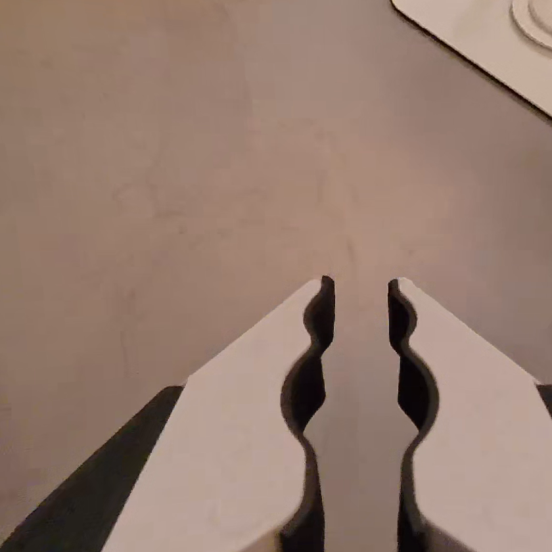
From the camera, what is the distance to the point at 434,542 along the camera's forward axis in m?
0.06

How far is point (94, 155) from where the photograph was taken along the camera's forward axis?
0.35 meters

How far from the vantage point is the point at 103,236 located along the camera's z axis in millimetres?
321

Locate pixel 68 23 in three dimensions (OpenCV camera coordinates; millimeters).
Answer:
(-135, -168, 414)

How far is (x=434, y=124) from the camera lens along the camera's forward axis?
33.6 centimetres

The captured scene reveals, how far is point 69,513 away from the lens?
0.07 m

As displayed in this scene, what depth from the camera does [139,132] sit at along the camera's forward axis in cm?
35.7

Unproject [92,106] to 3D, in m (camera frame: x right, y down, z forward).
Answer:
(-0.110, -0.104, 0.373)

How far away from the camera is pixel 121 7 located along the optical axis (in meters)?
0.42

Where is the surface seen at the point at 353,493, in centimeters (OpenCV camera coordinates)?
(3.7, 10.1, 23.1)

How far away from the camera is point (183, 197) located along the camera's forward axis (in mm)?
328

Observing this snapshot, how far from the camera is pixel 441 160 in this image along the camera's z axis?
0.32 metres
